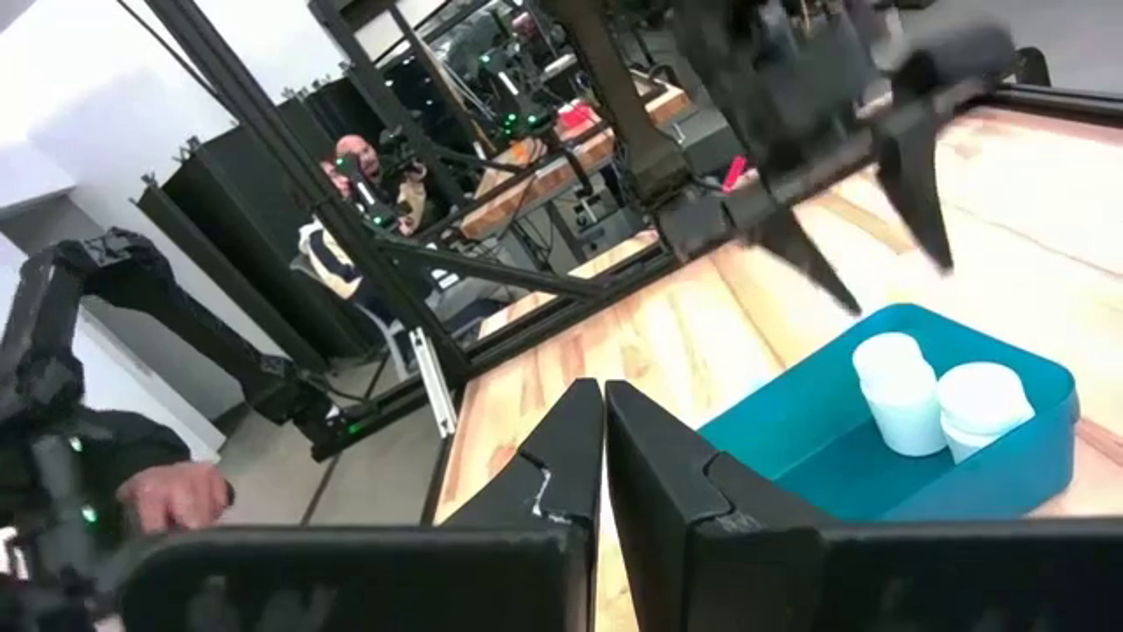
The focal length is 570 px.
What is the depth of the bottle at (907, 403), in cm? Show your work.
Physical span ≈ 7.9 cm
Edges: (878, 336), (929, 453)
Span in pixels = √((929 − 878)² + (453 − 336)²) = 128 px
Depth = focal length × physical span ÷ span in pixels = 570 × 7.9 ÷ 128 = 35.2 cm
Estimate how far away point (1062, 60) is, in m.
2.296
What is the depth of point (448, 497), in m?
0.606
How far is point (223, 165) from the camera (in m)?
3.376
